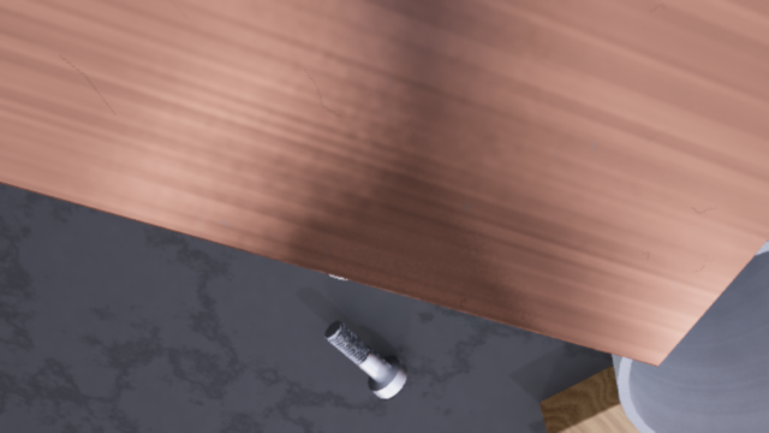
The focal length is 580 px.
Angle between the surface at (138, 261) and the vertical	90 deg
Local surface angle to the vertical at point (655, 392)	10 deg
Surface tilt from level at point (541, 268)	0 deg
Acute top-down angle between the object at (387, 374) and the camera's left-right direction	51 deg
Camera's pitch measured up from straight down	33 deg
